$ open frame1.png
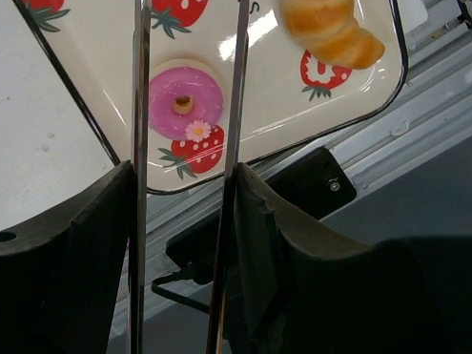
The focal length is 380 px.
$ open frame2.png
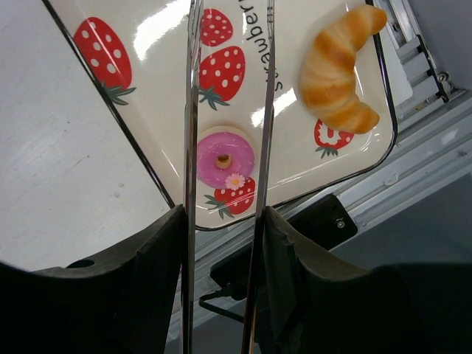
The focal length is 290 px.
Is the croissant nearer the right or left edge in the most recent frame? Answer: Right
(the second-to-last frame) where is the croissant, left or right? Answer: Right
